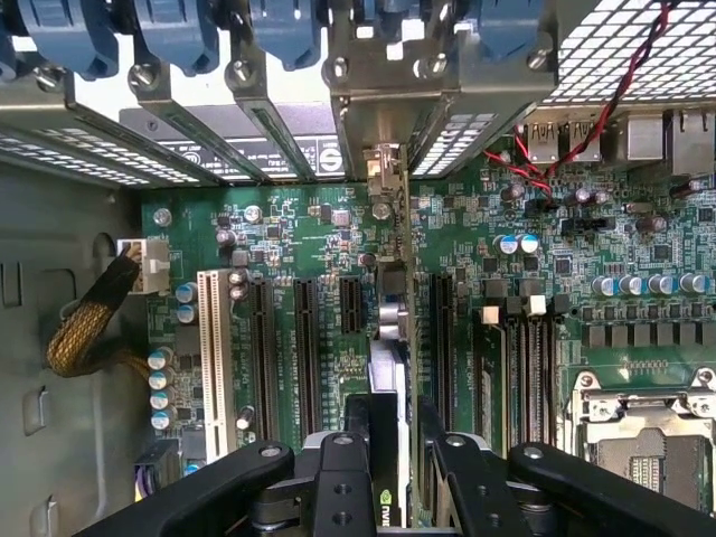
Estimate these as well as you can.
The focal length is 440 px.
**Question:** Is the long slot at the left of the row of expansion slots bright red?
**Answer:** No, that long slot is white or cream.

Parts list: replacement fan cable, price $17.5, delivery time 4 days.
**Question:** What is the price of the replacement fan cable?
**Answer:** $17.5

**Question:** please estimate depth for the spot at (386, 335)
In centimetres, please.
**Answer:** The distance between the camera and the spot at (386, 335) comes out to 15.2 cm.

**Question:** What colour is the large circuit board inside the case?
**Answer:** Green

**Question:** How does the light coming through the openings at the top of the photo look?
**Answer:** Very bright, almost pure white

